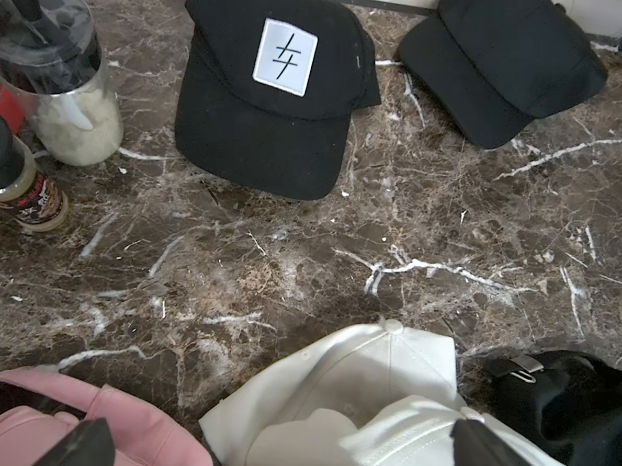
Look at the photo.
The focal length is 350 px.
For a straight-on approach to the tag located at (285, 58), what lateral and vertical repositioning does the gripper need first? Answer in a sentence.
The end effector points straight at the tag located at (285, 58) after shifting 0.005 m to the right and 0.080 m up.
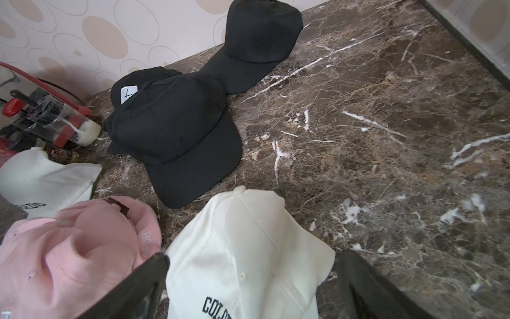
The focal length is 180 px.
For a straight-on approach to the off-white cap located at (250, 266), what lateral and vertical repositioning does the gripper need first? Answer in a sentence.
The end effector points straight at the off-white cap located at (250, 266) after shifting 0.004 m to the left and 0.058 m down.
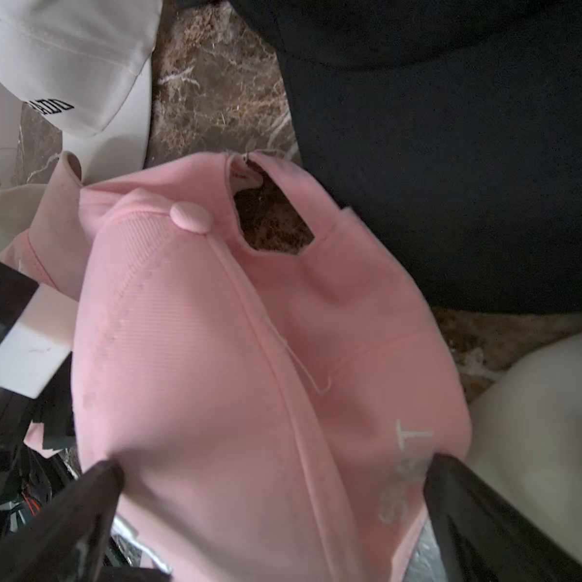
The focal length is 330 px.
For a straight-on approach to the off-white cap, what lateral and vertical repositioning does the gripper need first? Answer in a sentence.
The end effector points straight at the off-white cap after shifting 0.143 m to the left and 0.124 m up.
